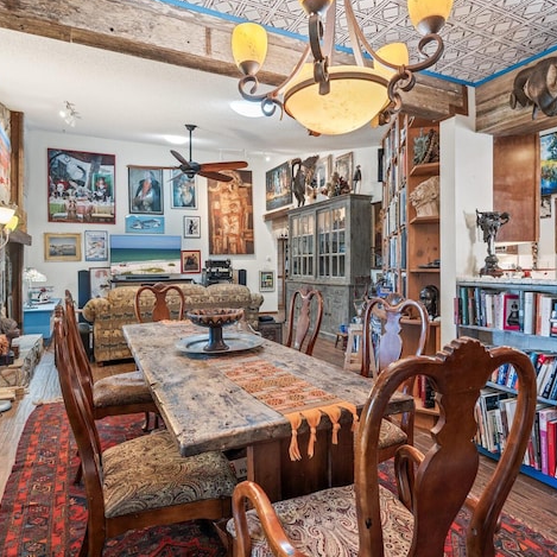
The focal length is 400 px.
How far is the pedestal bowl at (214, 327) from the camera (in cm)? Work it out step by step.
Opposite edges: (187, 315), (243, 315)
True span ≈ 27.9 cm
Apparent span = 243 − 187 = 56 px
Depth = focal length × true span ÷ apparent span = 400 × 27.9 ÷ 56 = 199.3 cm
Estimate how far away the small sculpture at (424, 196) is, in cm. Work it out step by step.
Opposite edges: (430, 176), (430, 217)
True span ≈ 30.2 cm
Apparent span = 217 − 176 = 41 px
Depth = focal length × true span ÷ apparent span = 400 × 30.2 ÷ 41 = 294.6 cm
